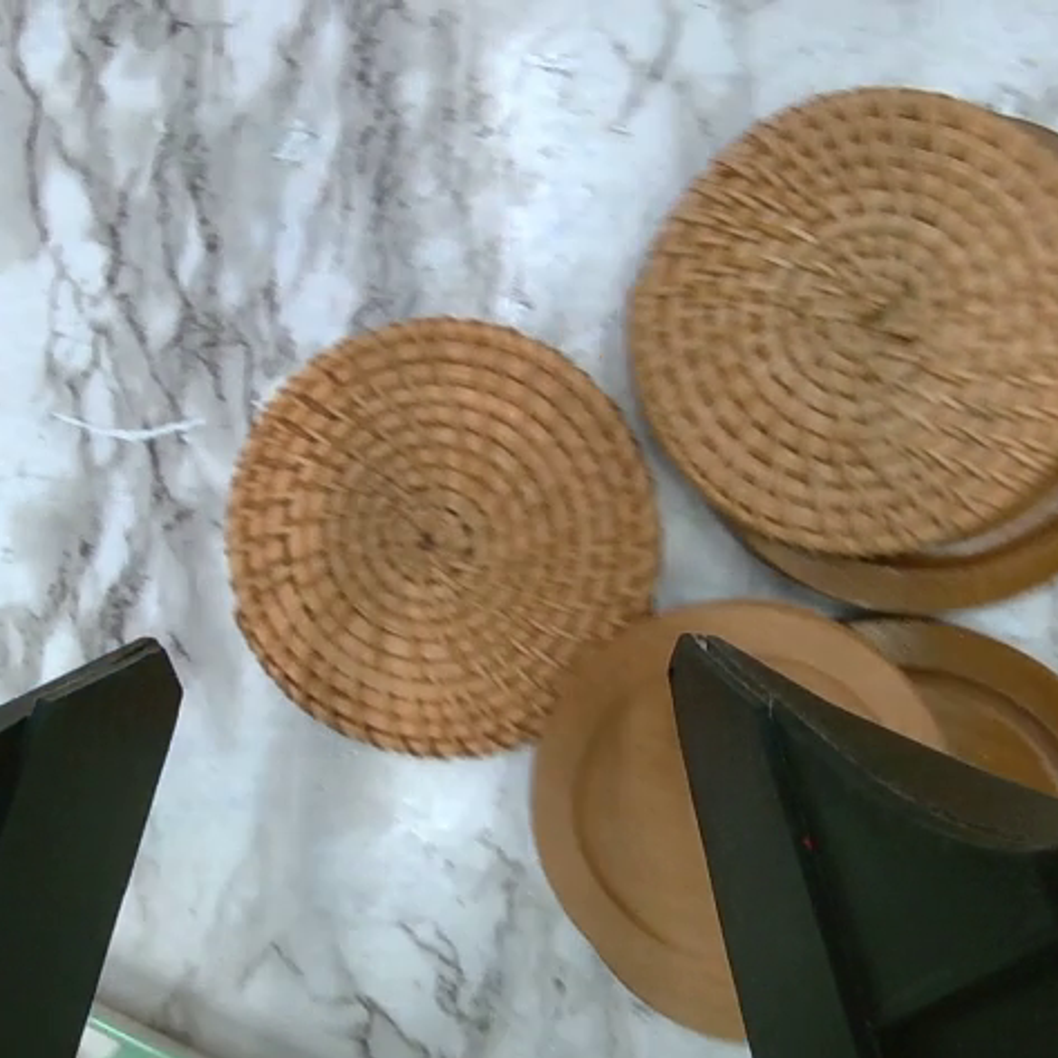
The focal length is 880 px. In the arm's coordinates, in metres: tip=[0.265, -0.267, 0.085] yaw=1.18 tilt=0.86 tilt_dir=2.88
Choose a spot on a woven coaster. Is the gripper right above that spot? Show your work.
Woven coaster: pixel (444, 526)
Going straight down, the gripper lands at: (472, 617)
Error right in the picture: about -0.007 m
Error up in the picture: about 0.022 m
Picture right, in the arm's axes = (cos(yaw), sin(yaw)) = (cos(1.18), sin(1.18)) = (0.381, 0.925)
Picture up, in the arm's axes = (-sin(yaw), cos(yaw)) = (-0.925, 0.381)
Move = error right * picture right + error up * picture up = -0.007 * (0.381, 0.925) + 0.022 * (-0.925, 0.381) = (-0.023, 0.002) m
Target = tip + move = (0.265, -0.267) + (-0.023, 0.002) = (0.242, -0.265) m
Distance to move = sqrt((-0.023)^2 + 0.002^2) = 0.023 m
Lined up (within 0.02 m)? 0.023 >= 0.02, so no
